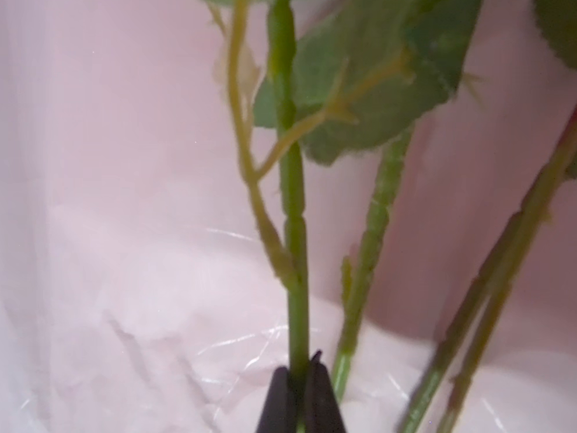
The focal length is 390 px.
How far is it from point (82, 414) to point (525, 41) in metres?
0.18

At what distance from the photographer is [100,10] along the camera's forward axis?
0.12 meters

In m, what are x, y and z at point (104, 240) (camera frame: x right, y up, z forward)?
(-0.061, -0.007, 0.134)

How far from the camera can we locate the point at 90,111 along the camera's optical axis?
125 millimetres

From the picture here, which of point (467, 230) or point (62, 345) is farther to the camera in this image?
point (62, 345)

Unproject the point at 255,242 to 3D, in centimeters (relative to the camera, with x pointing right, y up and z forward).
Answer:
(-1.0, -0.7, 11.8)

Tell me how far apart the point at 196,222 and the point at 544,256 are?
0.09 metres

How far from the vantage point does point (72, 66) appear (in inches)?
4.85

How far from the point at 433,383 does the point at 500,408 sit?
0.02 meters

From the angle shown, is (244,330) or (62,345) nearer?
(244,330)

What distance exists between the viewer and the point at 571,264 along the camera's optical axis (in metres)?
0.10

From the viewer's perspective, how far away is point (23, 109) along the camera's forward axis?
0.436ft

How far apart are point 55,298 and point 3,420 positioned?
0.200 feet

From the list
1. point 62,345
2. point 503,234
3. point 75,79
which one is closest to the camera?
point 503,234

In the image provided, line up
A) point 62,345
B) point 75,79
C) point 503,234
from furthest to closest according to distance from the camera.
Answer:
point 62,345 → point 75,79 → point 503,234

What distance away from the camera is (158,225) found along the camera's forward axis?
127mm

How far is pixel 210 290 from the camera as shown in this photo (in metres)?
0.13

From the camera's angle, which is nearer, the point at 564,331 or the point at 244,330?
the point at 564,331

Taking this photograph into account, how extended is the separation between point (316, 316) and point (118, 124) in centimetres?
8.2

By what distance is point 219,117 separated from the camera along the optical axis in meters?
0.11

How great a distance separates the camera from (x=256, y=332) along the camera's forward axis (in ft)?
0.41

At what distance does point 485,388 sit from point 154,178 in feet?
0.35

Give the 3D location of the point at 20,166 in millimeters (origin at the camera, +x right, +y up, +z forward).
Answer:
(-93, 17, 138)
